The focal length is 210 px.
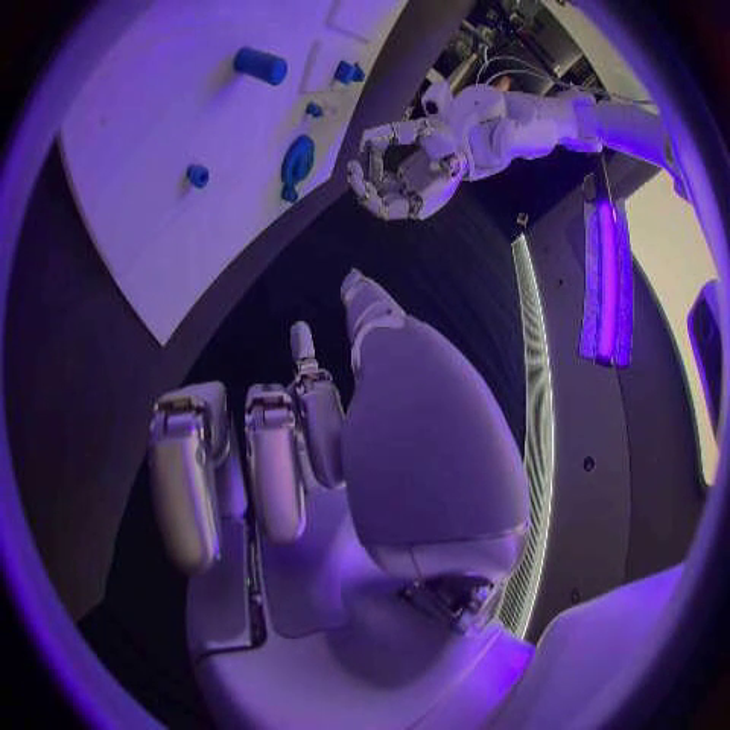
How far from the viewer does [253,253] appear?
294mm

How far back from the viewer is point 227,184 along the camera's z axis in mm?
149

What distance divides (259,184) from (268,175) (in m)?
0.016

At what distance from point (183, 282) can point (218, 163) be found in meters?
0.104

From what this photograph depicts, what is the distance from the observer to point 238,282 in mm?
291

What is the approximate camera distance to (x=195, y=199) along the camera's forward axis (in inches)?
4.84

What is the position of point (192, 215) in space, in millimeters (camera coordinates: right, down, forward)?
(-151, -107, 130)

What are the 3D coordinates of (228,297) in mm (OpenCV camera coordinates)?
(-212, -86, 286)

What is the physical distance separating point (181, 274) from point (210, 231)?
47 millimetres

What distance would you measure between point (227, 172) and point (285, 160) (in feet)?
0.305

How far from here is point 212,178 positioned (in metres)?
0.127

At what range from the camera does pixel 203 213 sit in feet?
0.463

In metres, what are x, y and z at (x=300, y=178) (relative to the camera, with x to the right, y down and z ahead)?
(-0.084, -0.209, 0.238)

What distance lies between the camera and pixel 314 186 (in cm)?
33.1

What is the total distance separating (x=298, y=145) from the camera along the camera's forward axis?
0.648 ft

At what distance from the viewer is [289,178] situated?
0.223 m
